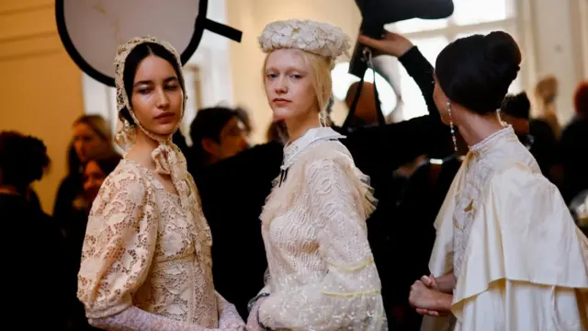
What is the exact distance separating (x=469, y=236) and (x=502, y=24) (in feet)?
12.3

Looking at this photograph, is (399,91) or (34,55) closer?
(399,91)

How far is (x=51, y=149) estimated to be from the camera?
4711mm

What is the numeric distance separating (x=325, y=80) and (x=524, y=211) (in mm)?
633

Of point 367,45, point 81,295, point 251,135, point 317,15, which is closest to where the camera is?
point 81,295

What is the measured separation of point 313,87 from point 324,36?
14cm

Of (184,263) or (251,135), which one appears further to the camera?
(251,135)

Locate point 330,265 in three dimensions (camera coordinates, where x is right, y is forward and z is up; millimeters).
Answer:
(90, 2123, -247)

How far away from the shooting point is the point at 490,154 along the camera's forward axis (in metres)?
2.28

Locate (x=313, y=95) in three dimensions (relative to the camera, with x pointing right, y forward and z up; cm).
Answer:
(5, 231, 19)

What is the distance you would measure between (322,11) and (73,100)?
5.68 feet

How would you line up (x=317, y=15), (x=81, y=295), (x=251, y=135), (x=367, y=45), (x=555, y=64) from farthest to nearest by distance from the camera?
1. (x=555, y=64)
2. (x=251, y=135)
3. (x=317, y=15)
4. (x=367, y=45)
5. (x=81, y=295)

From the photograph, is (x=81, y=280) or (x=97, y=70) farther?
(x=97, y=70)

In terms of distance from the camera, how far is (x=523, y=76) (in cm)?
612

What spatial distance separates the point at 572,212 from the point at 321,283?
9.26 ft

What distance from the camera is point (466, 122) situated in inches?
91.2

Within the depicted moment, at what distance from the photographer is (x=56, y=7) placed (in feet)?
10.1

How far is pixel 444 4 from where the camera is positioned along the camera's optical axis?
3.13 meters

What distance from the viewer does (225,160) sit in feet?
10.3

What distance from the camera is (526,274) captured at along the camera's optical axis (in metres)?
2.13

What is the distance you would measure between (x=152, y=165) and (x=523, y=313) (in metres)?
1.03

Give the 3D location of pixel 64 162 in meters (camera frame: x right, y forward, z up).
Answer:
(-1.26, 4.69, 0.02)

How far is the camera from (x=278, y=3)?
3895 mm
